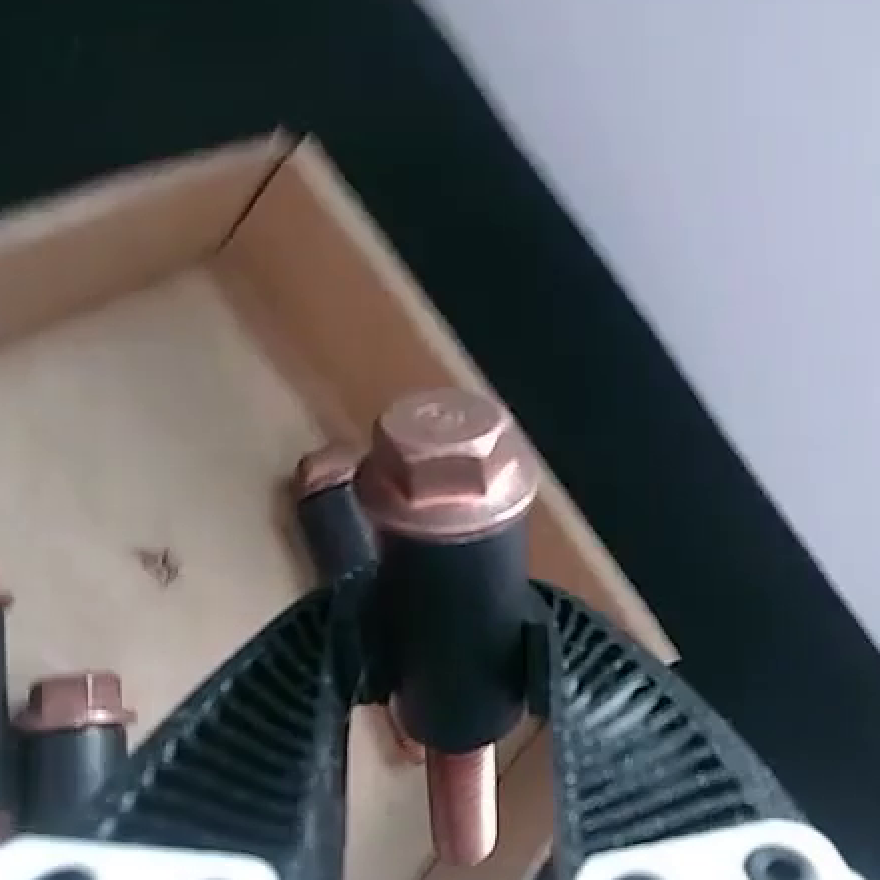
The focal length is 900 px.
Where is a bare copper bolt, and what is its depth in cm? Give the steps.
Location: (459, 781)
Edge pixels: (460, 755), (466, 864)
Apparent size = sqrt((466 - 460)**2 + (864 - 755)**2) = 109 px
Actual size ~ 1.6 cm
Distance = focal length * actual size / apparent size = 900 * 1.6 / 109 = 13.2 cm
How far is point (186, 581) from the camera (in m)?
0.201
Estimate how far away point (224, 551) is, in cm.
20.8
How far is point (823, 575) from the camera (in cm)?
33.9
